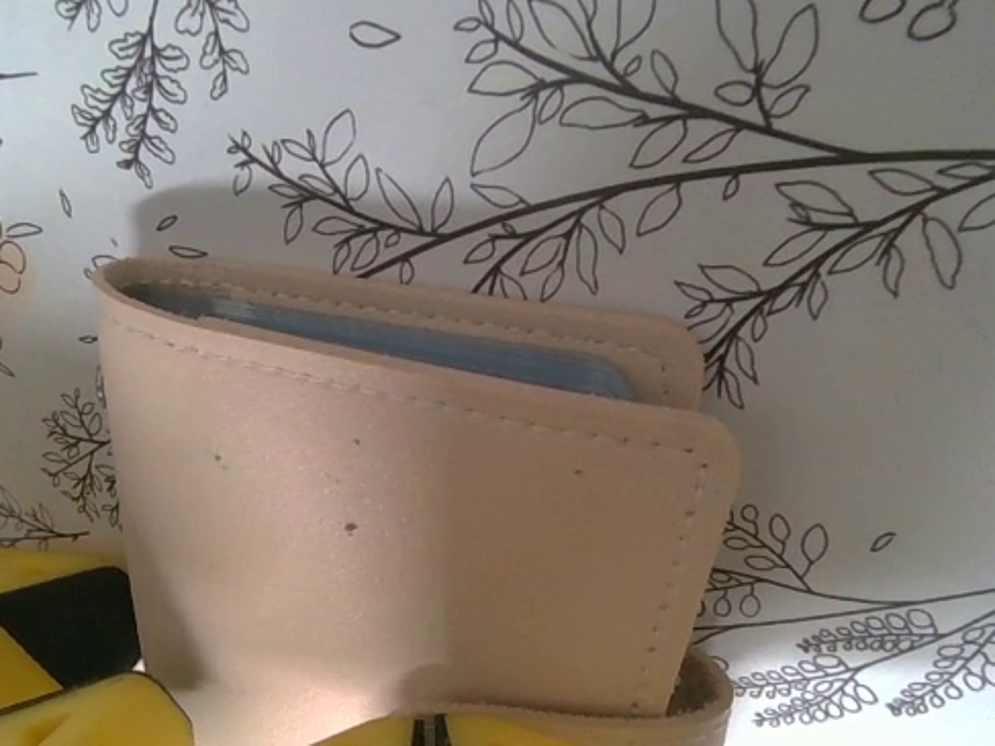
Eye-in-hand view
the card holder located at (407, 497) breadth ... 2.0 inches
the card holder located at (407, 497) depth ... 3.3 inches
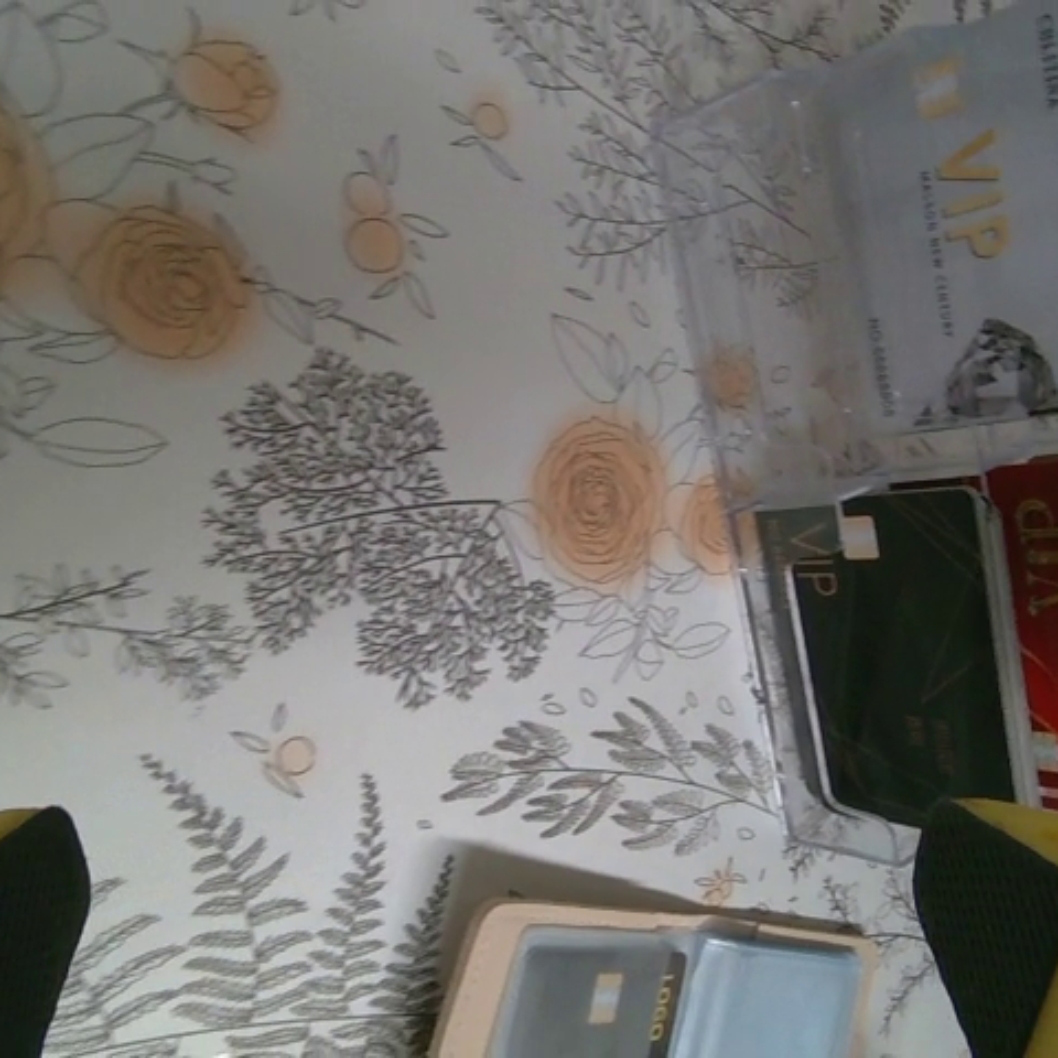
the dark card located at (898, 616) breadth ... 1.8 inches
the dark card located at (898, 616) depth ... 8.5 inches
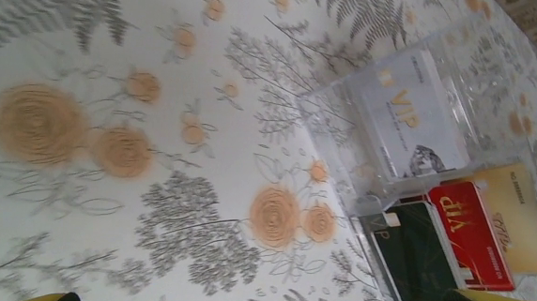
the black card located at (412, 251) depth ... 10.7 inches
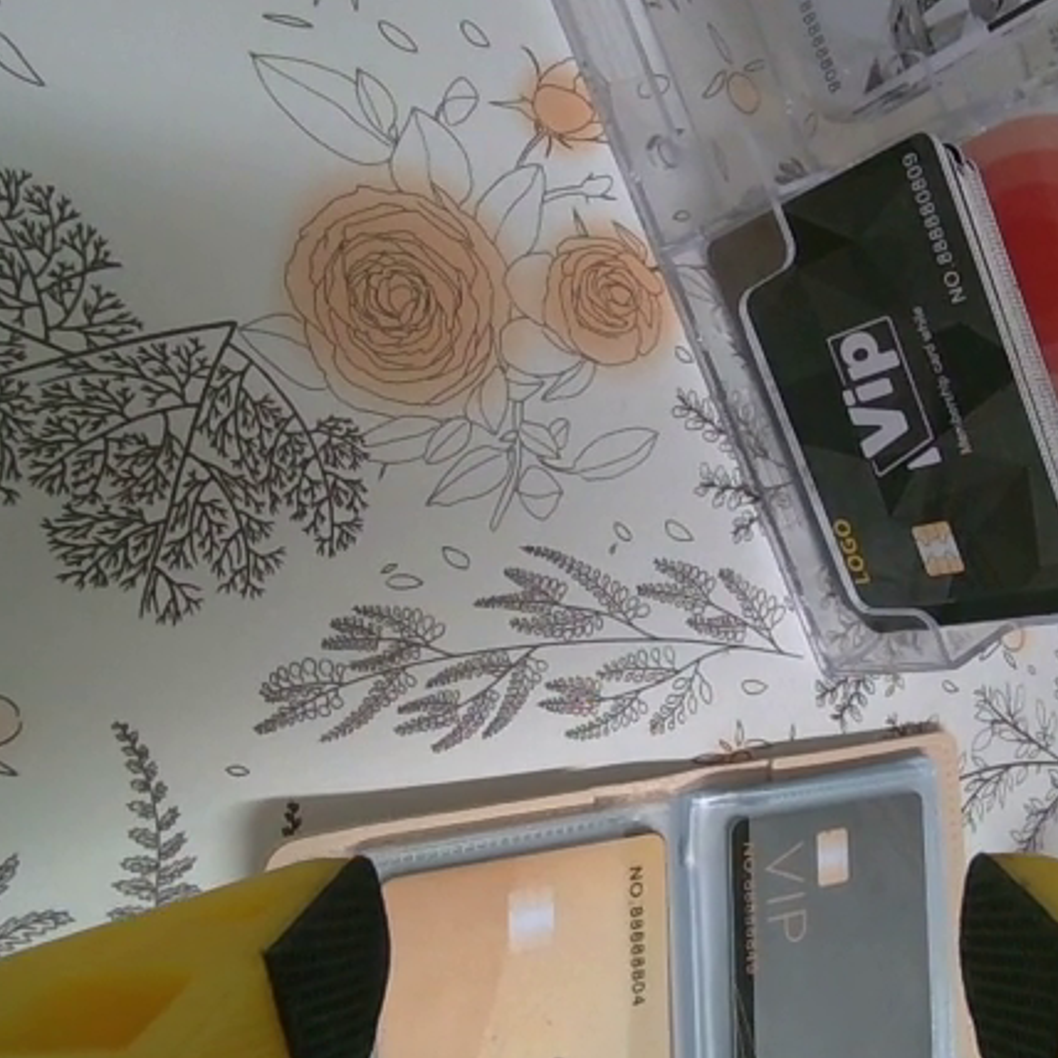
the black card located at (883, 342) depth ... 7.1 inches
